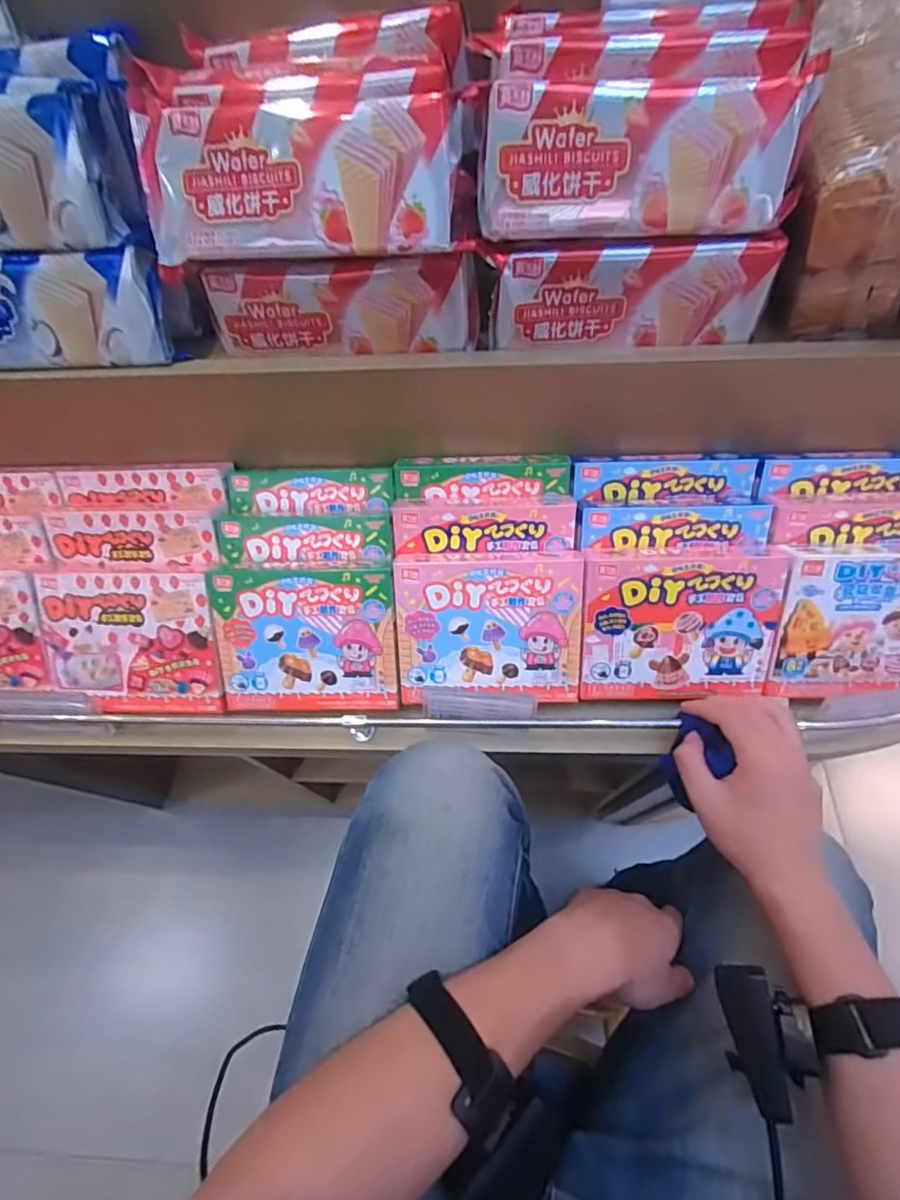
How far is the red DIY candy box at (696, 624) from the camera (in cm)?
46.2
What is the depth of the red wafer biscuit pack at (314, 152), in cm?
35.2
